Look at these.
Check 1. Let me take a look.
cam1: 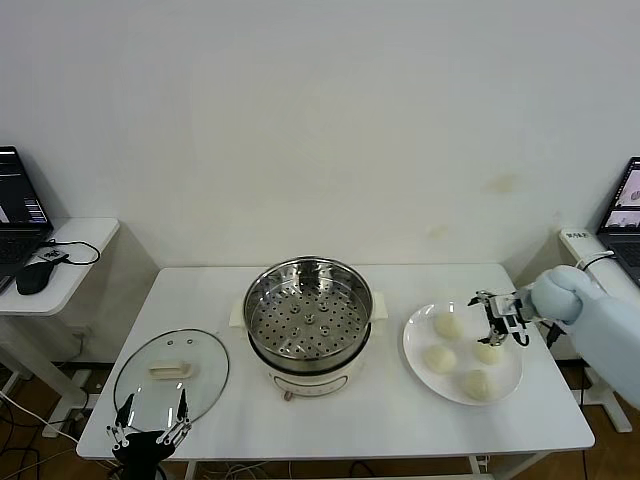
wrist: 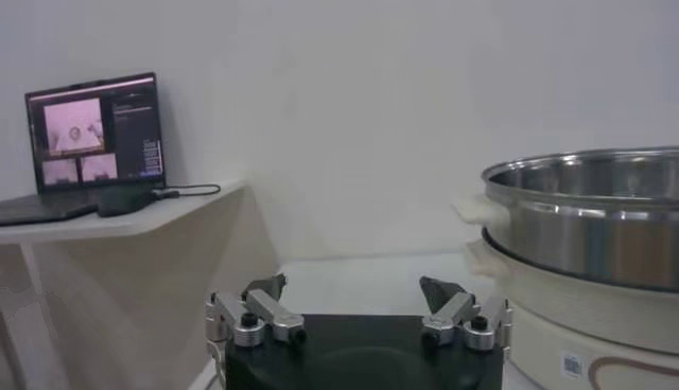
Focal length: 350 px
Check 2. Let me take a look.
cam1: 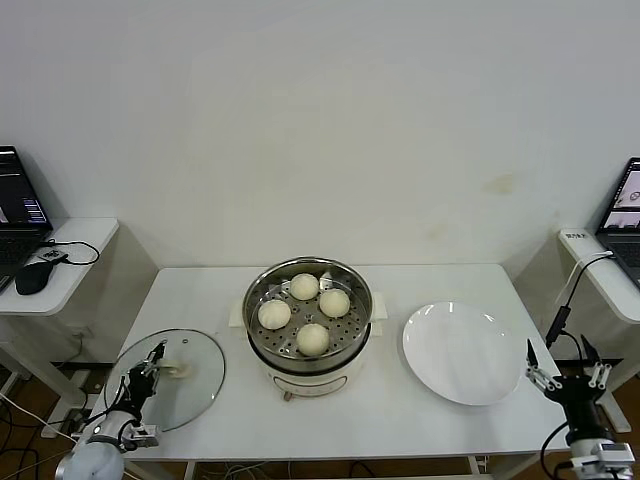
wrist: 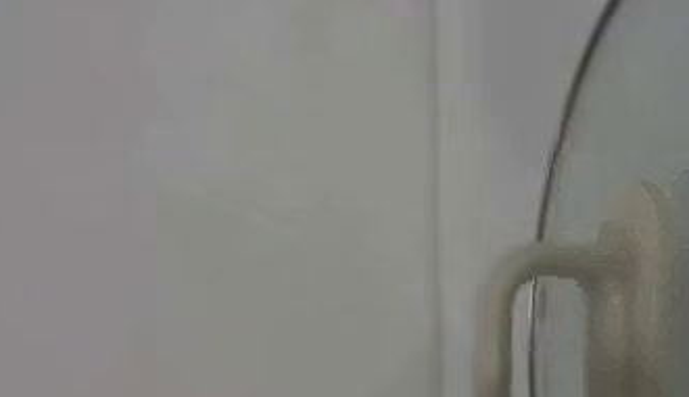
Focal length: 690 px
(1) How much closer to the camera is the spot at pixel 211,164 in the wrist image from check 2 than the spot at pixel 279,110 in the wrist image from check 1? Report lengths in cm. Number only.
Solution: 19.1
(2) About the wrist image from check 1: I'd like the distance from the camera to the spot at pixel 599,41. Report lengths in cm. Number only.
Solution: 64.3
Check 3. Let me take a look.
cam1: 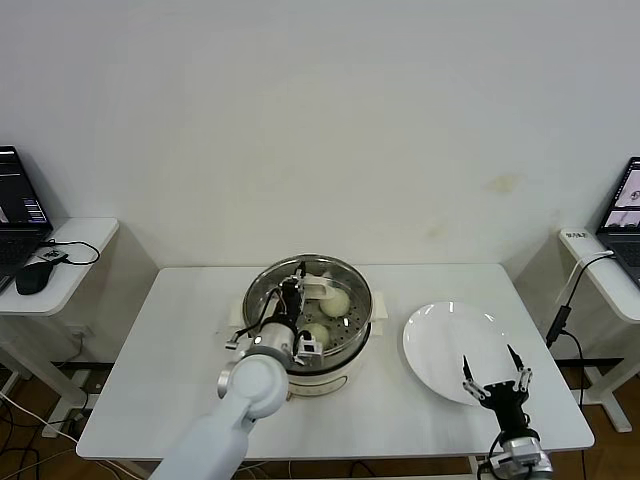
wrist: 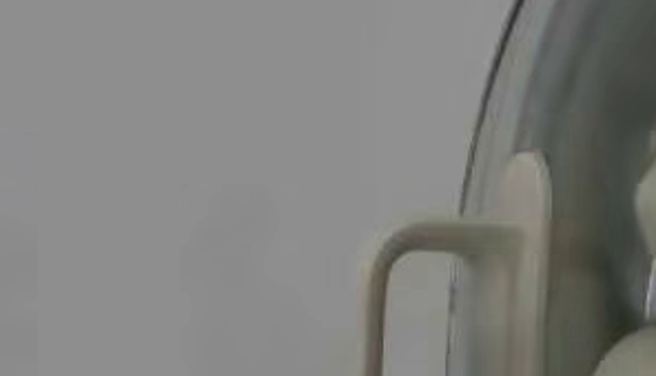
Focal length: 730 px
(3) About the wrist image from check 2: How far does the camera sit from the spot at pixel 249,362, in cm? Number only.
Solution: 58.3
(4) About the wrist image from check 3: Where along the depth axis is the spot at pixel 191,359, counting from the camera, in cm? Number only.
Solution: 51.4
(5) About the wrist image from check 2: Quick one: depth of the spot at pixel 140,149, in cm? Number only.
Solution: 59.4
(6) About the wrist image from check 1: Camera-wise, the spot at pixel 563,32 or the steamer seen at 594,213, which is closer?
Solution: steamer seen at 594,213
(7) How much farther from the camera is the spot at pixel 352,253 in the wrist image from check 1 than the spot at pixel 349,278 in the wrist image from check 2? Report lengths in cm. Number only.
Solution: 21.6
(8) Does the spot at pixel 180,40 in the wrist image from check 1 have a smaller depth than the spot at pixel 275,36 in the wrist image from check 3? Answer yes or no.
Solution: no
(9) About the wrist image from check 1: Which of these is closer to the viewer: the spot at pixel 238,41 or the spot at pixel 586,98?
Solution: spot at pixel 586,98
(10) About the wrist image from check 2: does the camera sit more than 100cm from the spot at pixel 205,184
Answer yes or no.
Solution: no
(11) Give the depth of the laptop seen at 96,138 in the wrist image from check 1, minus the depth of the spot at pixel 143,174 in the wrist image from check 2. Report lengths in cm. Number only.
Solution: 25.3
